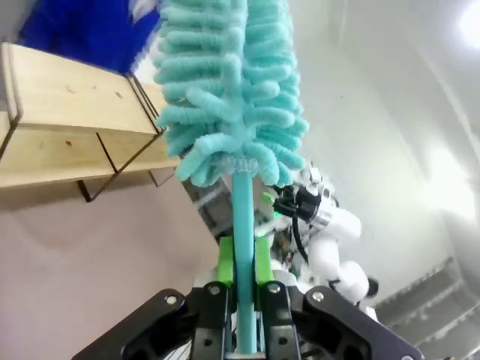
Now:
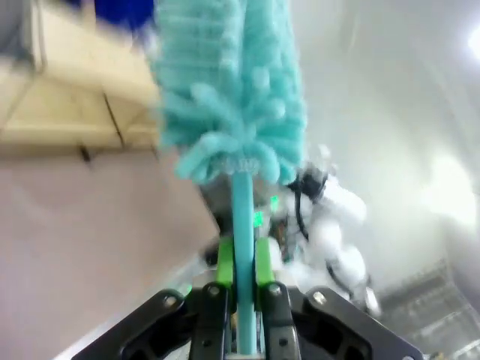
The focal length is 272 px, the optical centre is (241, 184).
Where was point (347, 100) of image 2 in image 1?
[340, 107]
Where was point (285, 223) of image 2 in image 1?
[287, 235]
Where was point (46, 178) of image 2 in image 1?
[48, 223]
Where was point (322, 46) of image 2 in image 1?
[310, 56]
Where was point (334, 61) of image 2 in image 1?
[323, 70]
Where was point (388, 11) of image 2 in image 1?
[371, 15]
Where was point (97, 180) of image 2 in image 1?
[97, 219]
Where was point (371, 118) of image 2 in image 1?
[365, 123]
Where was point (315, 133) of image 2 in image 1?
[311, 144]
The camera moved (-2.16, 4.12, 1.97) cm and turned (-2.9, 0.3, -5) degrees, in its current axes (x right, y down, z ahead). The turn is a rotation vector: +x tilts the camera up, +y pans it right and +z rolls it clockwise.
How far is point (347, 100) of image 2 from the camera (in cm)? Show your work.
Match in image 1: (340, 107)
Lens distortion: too large to triangulate
Depth ≈ 325.2 cm
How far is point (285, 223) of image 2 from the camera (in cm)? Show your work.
Match in image 1: (287, 235)
Lens distortion: small
Corrected for the turn = (287, 235) rotated by (2.9, -0.3, 5) degrees = (281, 225)
Parallax in x = 281 - 285 = -4 px, too small to triangulate
Depth ≈ 279.6 cm
